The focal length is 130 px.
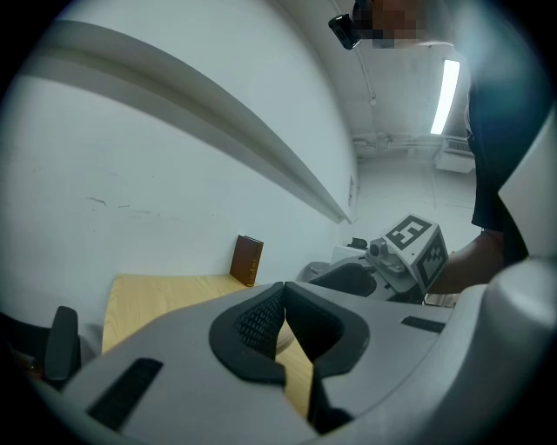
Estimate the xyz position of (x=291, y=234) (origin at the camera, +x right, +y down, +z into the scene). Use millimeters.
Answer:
(103, 113, 1105)

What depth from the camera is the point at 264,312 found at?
0.253 feet

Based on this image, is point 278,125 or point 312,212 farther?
point 312,212

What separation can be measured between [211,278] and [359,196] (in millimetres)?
3226

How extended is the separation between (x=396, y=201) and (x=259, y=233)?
3.04 meters

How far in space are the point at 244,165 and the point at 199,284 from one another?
0.62m

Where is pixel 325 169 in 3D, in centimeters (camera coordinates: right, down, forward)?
(43.4, -48.2, 115.6)

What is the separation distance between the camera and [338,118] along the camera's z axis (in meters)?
1.46

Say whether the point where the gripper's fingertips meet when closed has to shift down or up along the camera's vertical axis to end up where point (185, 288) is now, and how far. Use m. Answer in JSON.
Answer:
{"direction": "down", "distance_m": 0.200}

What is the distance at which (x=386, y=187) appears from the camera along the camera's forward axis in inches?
95.18

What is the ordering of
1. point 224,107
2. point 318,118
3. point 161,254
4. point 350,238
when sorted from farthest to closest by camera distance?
1. point 350,238
2. point 318,118
3. point 224,107
4. point 161,254

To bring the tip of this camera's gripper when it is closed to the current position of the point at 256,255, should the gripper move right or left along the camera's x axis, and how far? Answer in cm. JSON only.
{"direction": "left", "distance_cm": 11.7}

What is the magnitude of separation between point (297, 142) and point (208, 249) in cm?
78.4

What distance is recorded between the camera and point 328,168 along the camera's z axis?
1.20 meters

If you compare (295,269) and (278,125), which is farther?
(295,269)

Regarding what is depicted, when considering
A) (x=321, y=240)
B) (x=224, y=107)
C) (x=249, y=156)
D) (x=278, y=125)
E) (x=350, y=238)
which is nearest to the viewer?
(x=224, y=107)

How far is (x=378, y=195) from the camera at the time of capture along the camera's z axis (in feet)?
8.28

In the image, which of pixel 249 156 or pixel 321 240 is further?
pixel 321 240

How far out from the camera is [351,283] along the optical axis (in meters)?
0.18

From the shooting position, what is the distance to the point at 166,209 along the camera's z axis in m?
0.41

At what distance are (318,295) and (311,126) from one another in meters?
1.13

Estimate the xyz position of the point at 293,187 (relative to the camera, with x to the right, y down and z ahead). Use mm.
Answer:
(114, -277, 1057)

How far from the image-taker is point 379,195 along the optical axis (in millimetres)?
2507

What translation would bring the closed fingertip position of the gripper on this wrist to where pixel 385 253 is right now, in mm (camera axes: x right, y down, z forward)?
(140, -8, 42)

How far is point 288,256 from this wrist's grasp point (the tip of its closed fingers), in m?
1.03

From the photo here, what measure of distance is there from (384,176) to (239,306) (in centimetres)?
358.8

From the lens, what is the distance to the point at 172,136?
37.4cm
